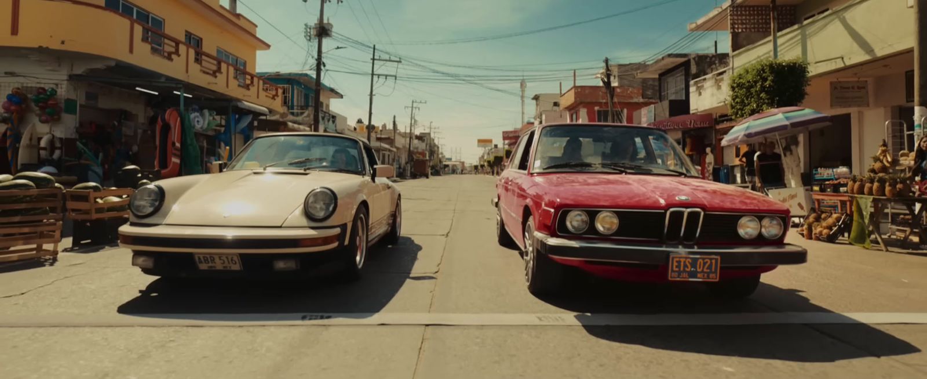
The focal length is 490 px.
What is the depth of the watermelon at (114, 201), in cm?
671.9
